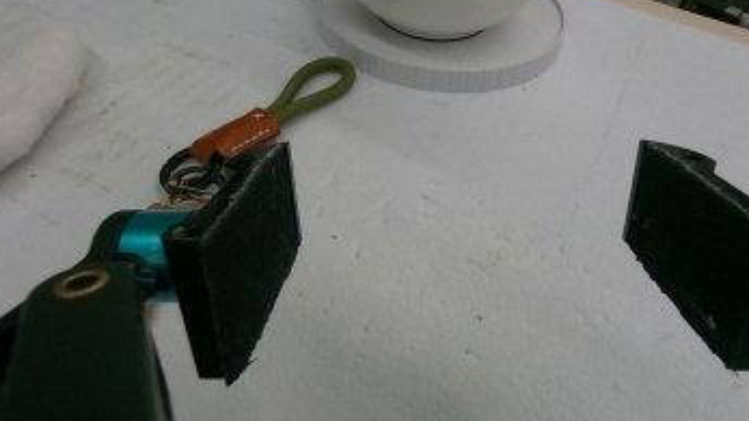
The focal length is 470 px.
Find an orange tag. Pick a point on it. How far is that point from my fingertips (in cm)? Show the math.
Where the fingertips would meet: at (461, 223), depth ≈ 11.2 cm
Orange tag: at (238, 137), depth ≈ 21.6 cm
Ahead = object depth − fingertip depth = 21.6 − 11.2 = 10.4 cm
Right of the fingertips ≈ -9.4 cm
Down from the fingertips ≈ -3.4 cm
Straight-line distance = √(ahead² + right² + down²) = √(10.4² + (-9.4)² + (-3.4)²) = 14.4 cm
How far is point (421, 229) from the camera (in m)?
0.20
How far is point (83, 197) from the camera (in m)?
0.20
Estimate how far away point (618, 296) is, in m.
0.19
